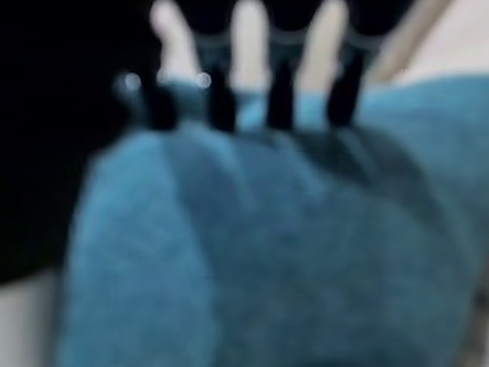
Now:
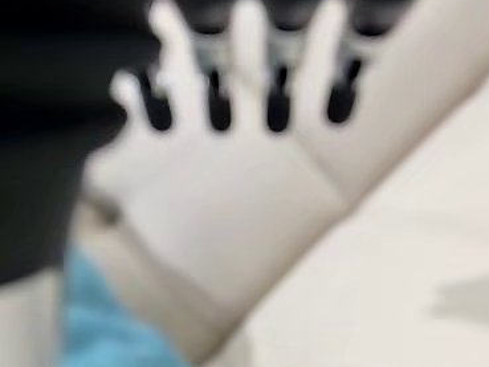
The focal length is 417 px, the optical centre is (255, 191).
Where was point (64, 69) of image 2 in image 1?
on the gripper
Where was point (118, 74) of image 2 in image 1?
on the gripper
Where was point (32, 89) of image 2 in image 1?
on the gripper
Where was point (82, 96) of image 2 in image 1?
on the gripper
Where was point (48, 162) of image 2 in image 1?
on the gripper
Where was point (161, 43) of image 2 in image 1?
on the gripper
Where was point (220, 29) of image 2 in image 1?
on the gripper
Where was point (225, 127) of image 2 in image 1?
on the gripper
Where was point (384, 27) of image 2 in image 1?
on the gripper
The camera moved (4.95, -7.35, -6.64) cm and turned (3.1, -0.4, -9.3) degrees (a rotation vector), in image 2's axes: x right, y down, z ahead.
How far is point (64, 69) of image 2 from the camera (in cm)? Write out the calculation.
Match in image 1: it moves with the camera, so can't triangulate
Estimated depth ~ 5.0 cm
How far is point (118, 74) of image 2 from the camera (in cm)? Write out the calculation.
Match in image 1: it moves with the camera, so can't triangulate
Estimated depth ~ 5.6 cm
